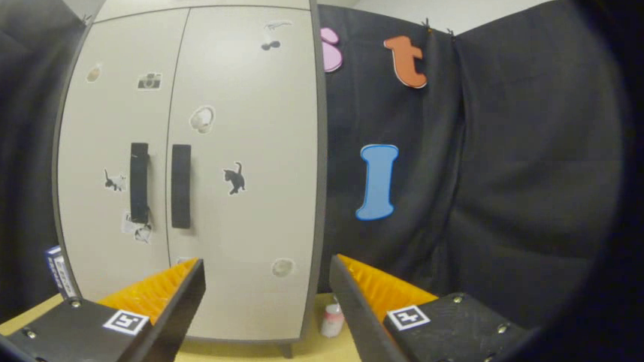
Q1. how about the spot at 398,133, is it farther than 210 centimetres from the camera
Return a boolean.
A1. False

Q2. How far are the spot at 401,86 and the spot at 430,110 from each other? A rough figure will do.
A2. 17 centimetres.

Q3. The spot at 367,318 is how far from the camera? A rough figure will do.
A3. 9 centimetres.

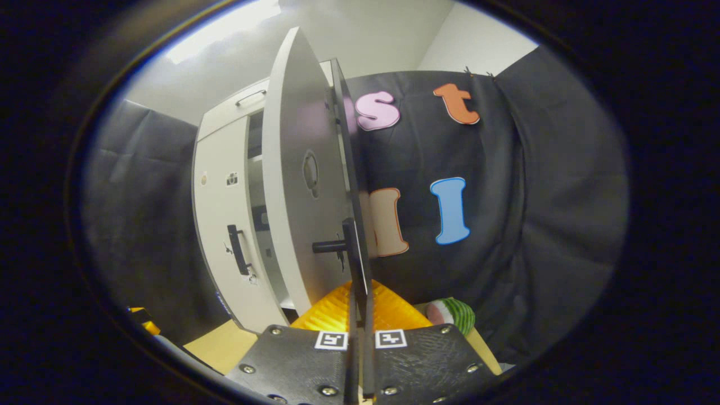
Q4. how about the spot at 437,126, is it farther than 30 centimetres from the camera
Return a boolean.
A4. True

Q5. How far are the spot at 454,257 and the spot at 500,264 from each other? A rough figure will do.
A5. 29 centimetres.

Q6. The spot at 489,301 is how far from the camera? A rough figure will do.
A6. 68 centimetres.

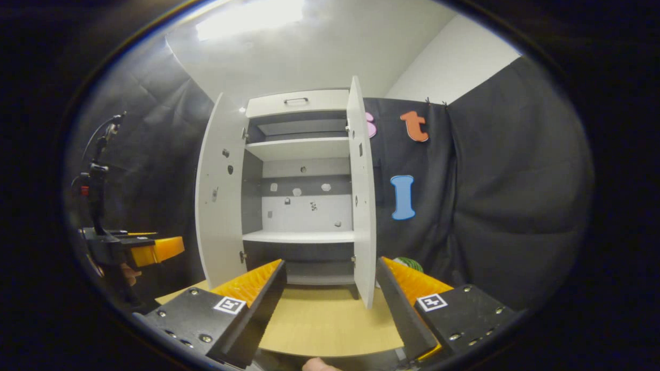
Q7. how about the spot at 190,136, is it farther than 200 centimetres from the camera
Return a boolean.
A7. False

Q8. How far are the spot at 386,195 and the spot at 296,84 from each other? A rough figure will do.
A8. 198 centimetres.

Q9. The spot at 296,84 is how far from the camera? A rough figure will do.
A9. 188 centimetres.

